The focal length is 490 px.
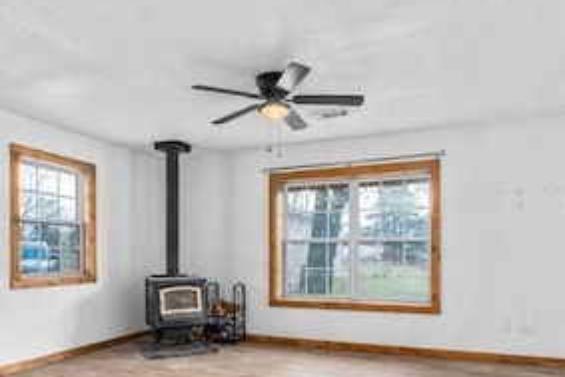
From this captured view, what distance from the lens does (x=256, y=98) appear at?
12.9 ft

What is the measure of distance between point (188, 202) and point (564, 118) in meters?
4.34

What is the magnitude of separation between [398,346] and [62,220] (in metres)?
3.92

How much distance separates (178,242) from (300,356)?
2.10 m

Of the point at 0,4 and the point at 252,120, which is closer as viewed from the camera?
the point at 0,4

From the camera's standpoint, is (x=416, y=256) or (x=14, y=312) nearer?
(x=14, y=312)

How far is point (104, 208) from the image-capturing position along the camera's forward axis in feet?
18.8

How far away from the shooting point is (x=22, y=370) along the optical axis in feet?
14.3

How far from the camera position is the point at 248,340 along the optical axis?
233 inches

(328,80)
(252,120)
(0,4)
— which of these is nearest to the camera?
(0,4)

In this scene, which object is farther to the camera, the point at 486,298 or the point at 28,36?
the point at 486,298

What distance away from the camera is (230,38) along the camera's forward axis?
314 cm

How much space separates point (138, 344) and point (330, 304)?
2.37 m

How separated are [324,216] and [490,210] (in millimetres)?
1826

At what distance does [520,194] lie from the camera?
5102 millimetres

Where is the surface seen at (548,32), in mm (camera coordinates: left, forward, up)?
(-1602, 3255, 907)

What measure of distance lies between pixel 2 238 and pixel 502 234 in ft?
16.0

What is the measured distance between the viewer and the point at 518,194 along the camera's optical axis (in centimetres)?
511

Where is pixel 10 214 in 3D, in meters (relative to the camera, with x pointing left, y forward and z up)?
(2.56, 4.49, -0.27)

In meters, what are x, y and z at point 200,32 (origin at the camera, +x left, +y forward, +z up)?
(0.50, 3.07, 0.90)

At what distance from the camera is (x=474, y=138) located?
534cm

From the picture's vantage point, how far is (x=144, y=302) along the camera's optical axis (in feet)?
20.3

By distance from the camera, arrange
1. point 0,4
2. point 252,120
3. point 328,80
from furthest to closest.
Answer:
1. point 252,120
2. point 328,80
3. point 0,4
